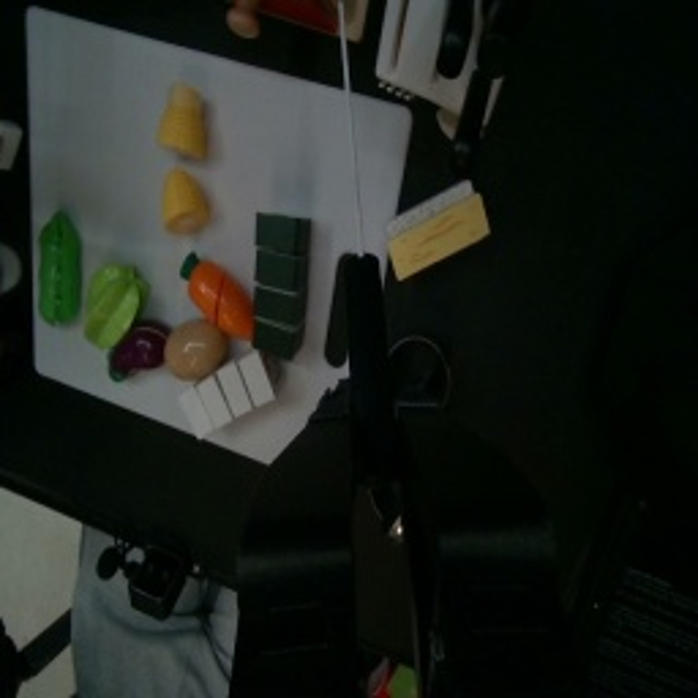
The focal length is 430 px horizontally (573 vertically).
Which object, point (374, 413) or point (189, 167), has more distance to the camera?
point (189, 167)
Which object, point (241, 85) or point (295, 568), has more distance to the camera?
point (241, 85)
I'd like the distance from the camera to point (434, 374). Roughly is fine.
about 37 centimetres
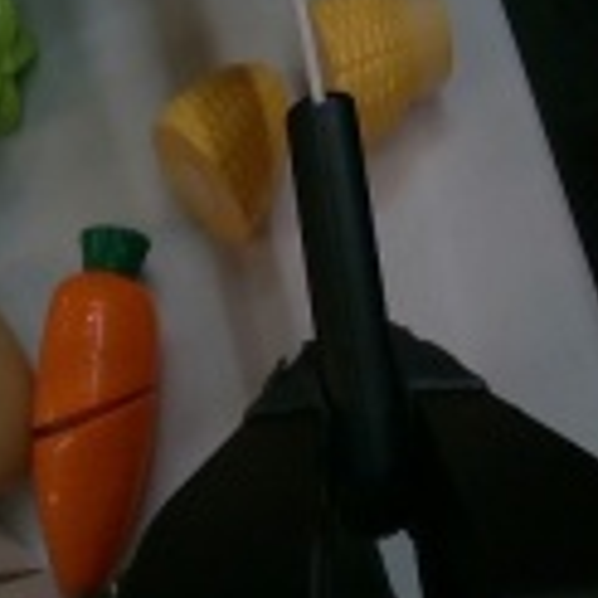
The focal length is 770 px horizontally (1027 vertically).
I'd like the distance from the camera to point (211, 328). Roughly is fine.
about 25 centimetres
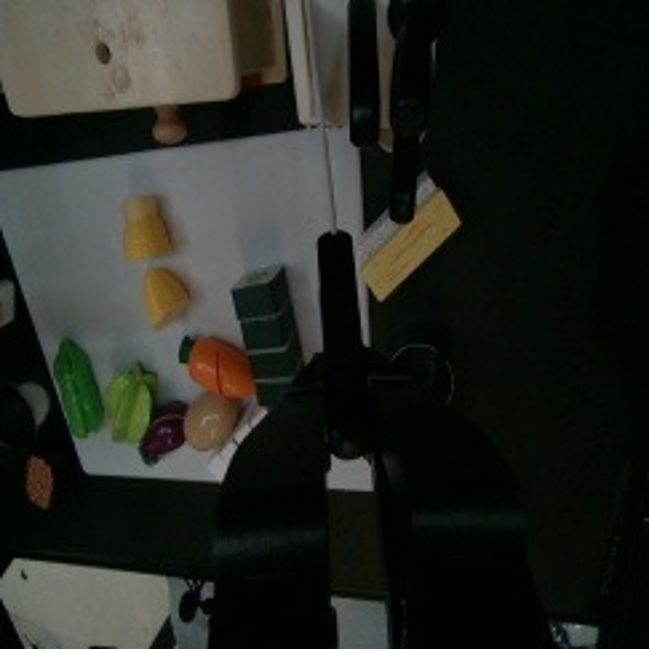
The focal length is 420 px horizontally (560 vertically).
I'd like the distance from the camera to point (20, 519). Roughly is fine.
about 58 centimetres
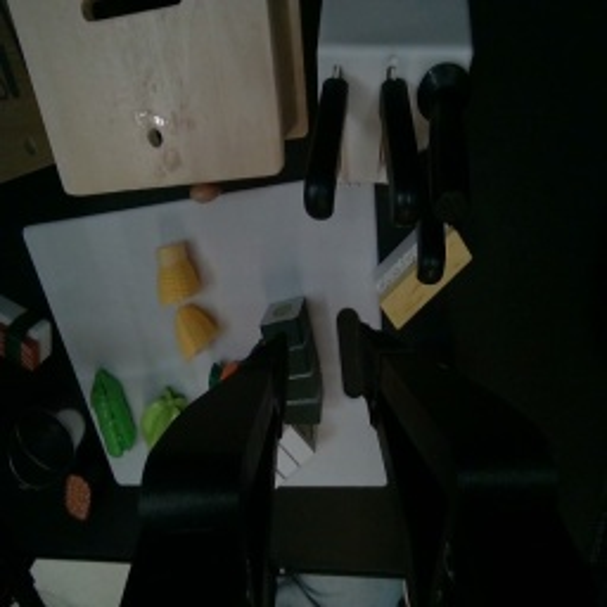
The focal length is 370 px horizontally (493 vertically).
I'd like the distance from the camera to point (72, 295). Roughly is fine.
about 41 centimetres
